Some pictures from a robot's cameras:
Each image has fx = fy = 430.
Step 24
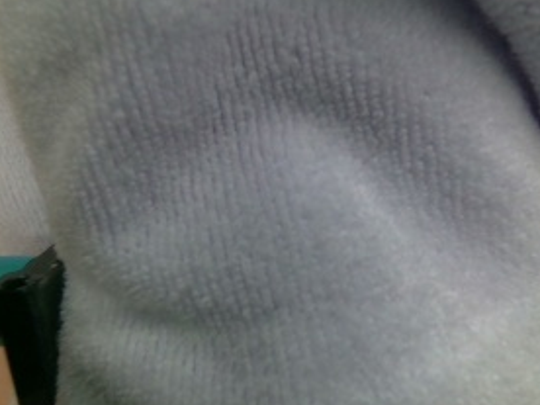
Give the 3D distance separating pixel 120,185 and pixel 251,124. about 2.2 cm
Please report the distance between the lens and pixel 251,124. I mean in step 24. about 6.1 cm
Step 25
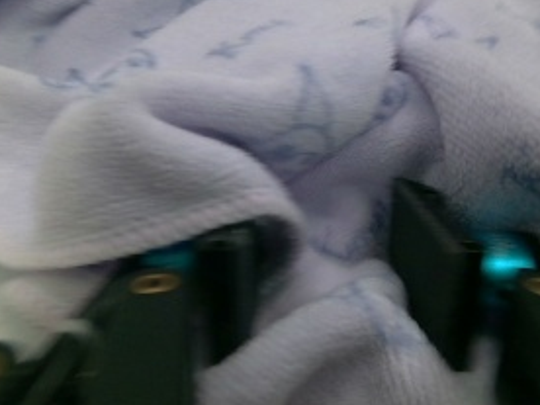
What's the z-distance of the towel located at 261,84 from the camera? about 8.7 cm
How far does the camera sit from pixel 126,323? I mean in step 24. about 6.8 cm
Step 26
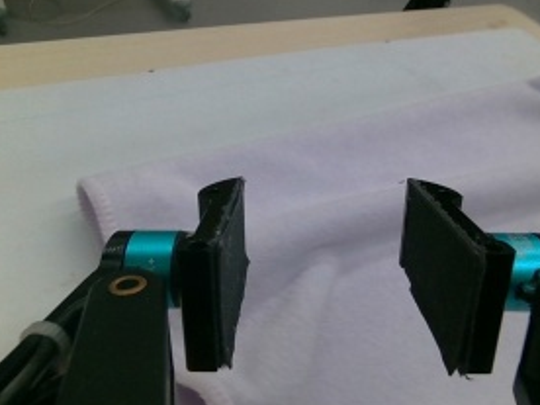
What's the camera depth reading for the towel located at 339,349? about 17.3 cm
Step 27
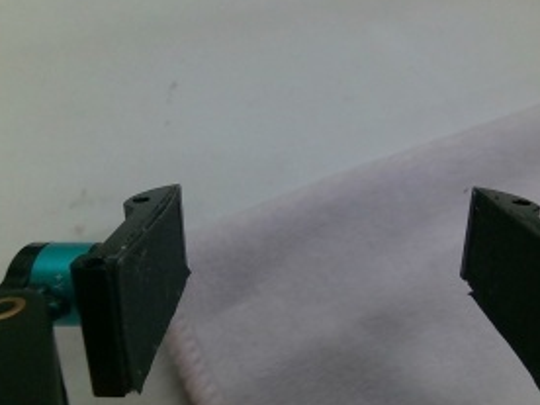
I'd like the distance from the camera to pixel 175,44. about 16.5 cm
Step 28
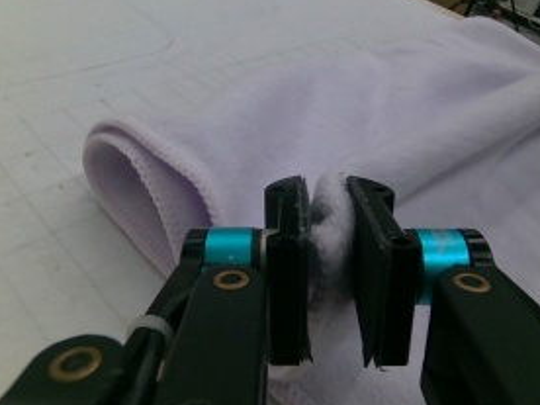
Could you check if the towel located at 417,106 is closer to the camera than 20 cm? nope
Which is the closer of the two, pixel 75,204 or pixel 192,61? pixel 75,204
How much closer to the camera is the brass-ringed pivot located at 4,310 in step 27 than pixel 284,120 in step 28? 14.2 cm
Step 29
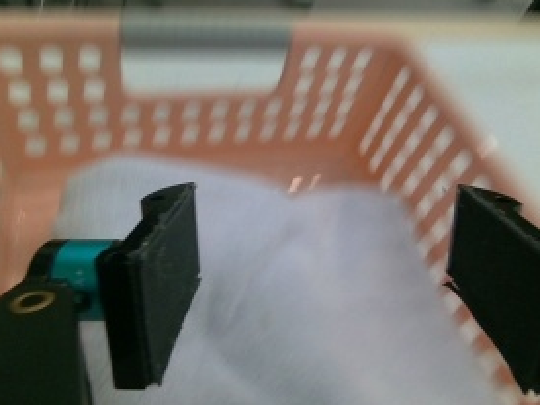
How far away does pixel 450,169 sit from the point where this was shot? about 20.6 cm
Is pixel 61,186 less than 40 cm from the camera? yep
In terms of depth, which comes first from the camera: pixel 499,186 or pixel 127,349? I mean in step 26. pixel 127,349
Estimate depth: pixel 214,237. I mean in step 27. about 12.7 cm
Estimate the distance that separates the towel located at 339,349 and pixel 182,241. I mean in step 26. about 11.8 cm
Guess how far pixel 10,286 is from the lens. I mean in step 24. about 7.1 cm
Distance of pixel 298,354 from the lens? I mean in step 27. about 11.6 cm
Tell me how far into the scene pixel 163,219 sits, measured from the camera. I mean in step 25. about 8.0 cm
